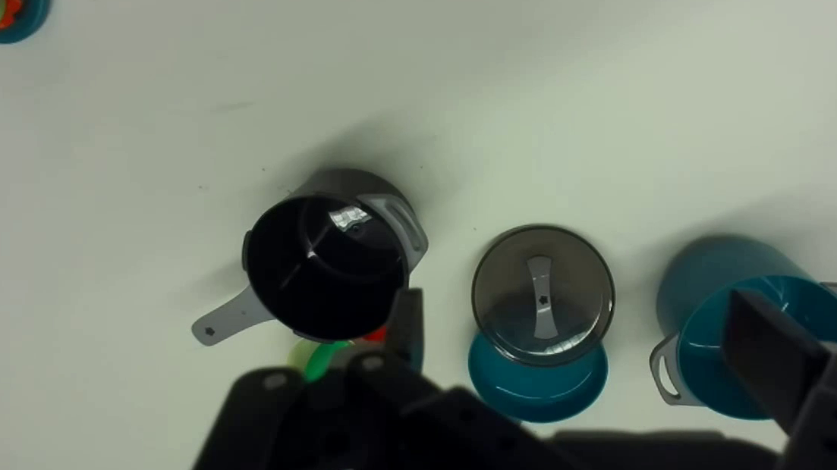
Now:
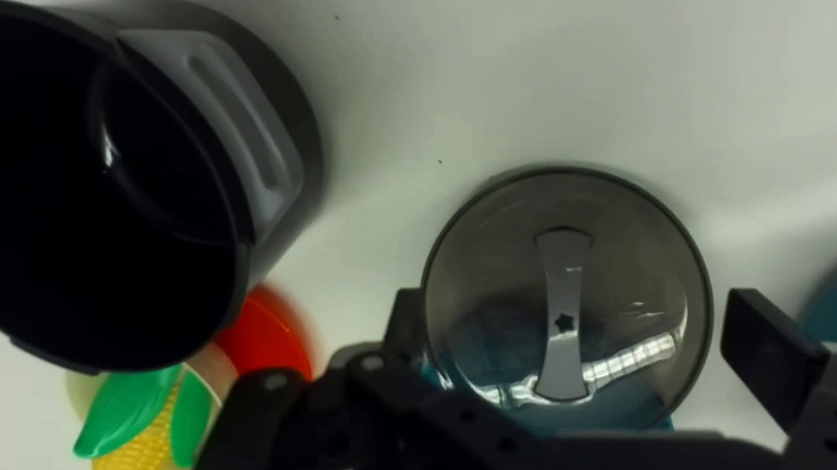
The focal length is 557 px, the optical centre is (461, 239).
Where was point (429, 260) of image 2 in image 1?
[473, 278]
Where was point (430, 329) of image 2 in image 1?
[478, 312]
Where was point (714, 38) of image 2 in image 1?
[595, 163]
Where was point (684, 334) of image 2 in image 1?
[603, 302]
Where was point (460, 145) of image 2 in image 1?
[484, 220]
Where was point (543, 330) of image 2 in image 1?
[534, 305]
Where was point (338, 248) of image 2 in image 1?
[425, 277]
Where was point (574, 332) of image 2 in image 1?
[548, 305]
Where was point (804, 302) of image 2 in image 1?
[662, 279]
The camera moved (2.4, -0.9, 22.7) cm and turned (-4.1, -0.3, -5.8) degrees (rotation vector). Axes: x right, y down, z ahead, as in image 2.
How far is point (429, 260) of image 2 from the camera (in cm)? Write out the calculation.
Match in image 1: (473, 278)
Lens distortion: small
Without the rotation = (473, 278) rotated by (4.1, 0.3, 5.8) degrees = (474, 239)
Parallax in x = 474 - 429 = 45 px
Pixels from centre = 474 - 461 = 13 px
Depth = (focal length * move right - pixels from centre * move ahead) / parallax = (557 * 2.4 - 13 * 22.7) / 45 = (1336.8 - 295.1) / 45 = 1041.7 / 45 = 23.1 cm
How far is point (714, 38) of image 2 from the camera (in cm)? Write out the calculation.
Match in image 1: (595, 163)
Lens distortion: small
Without the rotation = (595, 163) rotated by (4.1, 0.3, 5.8) degrees = (609, 136)
Parallax in x = 609 - 714 = -105 px
Pixels from centre = 609 - 461 = 148 px
Depth = (focal length * move right - pixels from centre * move ahead) / parallax = (557 * 2.4 - 148 * 22.7) / (-105) = (1336.8 - 3359.6) / (-105) = -2022.8 / (-105) = 19.3 cm
